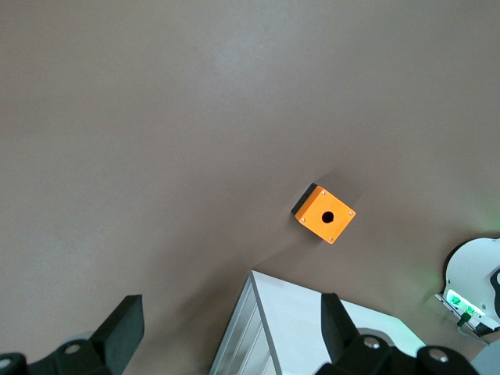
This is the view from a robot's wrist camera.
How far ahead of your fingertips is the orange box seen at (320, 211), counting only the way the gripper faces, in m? About 0.356 metres.
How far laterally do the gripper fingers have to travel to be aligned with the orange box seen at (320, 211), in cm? 13.3 centimetres to the right or so.
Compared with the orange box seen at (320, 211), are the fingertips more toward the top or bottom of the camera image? The fingertips are nearer the bottom of the camera image than the orange box seen at (320, 211).
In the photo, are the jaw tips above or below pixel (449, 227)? The jaw tips appear below pixel (449, 227) in the photo.
